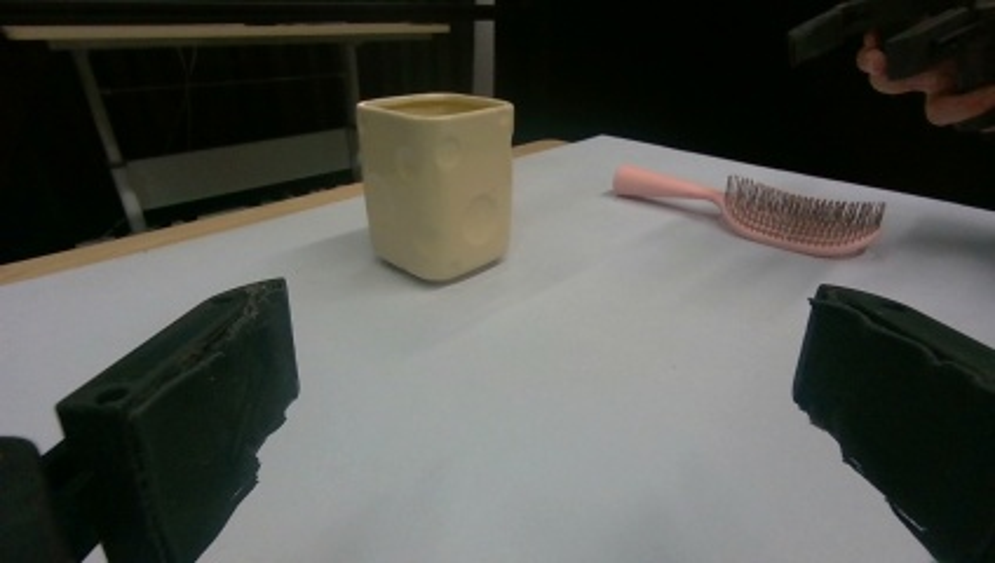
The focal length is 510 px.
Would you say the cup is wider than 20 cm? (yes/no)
no
